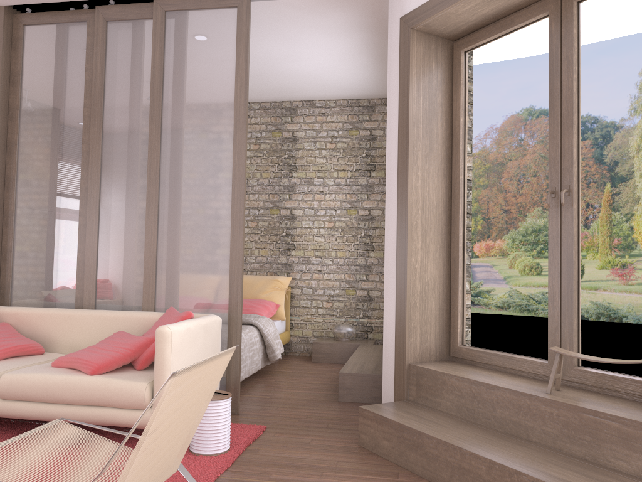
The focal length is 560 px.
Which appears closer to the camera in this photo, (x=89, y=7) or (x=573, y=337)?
(x=573, y=337)

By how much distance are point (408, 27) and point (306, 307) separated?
13.0ft

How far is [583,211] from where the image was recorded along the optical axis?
10.1 ft

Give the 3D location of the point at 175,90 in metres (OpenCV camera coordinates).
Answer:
(-1.14, -1.18, 4.38)

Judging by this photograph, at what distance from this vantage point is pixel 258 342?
5.46 m

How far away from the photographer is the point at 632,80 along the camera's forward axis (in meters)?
2.86

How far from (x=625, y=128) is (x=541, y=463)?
68.1 inches

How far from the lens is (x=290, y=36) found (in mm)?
5147

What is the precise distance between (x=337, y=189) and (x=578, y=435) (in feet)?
15.5

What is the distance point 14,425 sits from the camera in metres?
3.71

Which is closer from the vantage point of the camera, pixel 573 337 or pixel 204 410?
pixel 204 410

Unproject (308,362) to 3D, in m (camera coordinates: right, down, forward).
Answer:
(-0.14, 1.42, 6.49)

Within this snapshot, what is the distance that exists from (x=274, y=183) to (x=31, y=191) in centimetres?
310

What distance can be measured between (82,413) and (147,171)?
6.31 feet

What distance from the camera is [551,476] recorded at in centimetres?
238

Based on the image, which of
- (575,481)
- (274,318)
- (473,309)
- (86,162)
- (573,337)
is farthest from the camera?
(274,318)

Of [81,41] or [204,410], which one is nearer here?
[204,410]

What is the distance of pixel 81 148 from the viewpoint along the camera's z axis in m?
4.60

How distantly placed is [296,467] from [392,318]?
4.11 ft

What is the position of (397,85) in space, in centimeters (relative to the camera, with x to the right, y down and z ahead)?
(54, -111, 397)

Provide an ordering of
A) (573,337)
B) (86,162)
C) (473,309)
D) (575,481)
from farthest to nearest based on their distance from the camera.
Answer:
1. (86,162)
2. (473,309)
3. (573,337)
4. (575,481)

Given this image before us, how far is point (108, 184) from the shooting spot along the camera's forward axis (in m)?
4.49

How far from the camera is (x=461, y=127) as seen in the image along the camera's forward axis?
3890 millimetres
